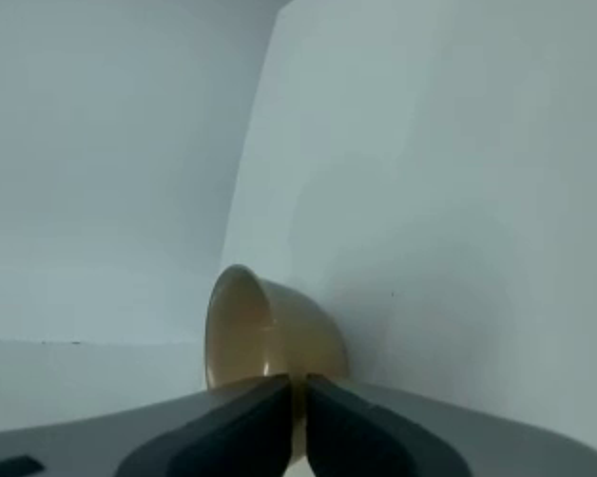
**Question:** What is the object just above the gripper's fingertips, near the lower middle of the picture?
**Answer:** It is a beige bowl.

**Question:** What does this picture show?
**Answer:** A gripper with dark fingers is at a beige bowl tipped on its side, with plain pale surfaces around it.

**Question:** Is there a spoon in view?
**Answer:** No, there isn't.

**Question:** the depth at the bowl seen at (x=263, y=324)?
**Answer:** 17.1 centimetres.

